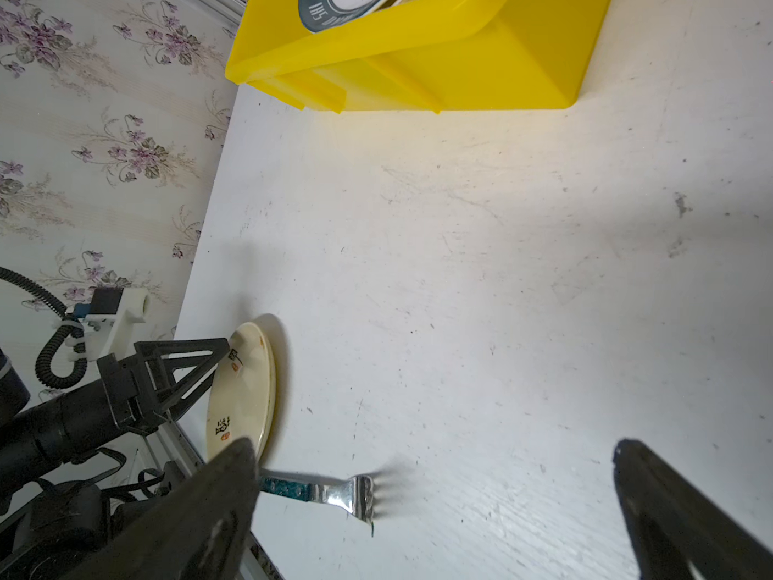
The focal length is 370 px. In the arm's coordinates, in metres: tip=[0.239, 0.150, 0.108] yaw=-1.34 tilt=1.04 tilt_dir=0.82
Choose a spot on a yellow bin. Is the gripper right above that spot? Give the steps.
Yellow bin: pixel (468, 64)
Going straight down, the gripper lands at: (585, 427)
Gap right in the picture ≈ -0.013 m
Gap up in the picture ≈ 0.159 m
Picture right, in the arm's axes = (cos(yaw), sin(yaw)) = (cos(-1.34), sin(-1.34)) = (0.229, -0.973)
Picture up, in the arm's axes = (-sin(yaw), cos(yaw)) = (0.973, 0.229)
Move = gap right × picture right + gap up × picture up = -0.013 × (0.229, -0.973) + 0.159 × (0.973, 0.229) = (0.152, 0.049) m
New position = tip + move = (0.239, 0.150) + (0.152, 0.049) = (0.391, 0.199) m
Length of the move = √(0.152² + 0.049²) = 0.160 m
Lined up (within 0.02 m)? 0.160 ≥ 0.02, so no
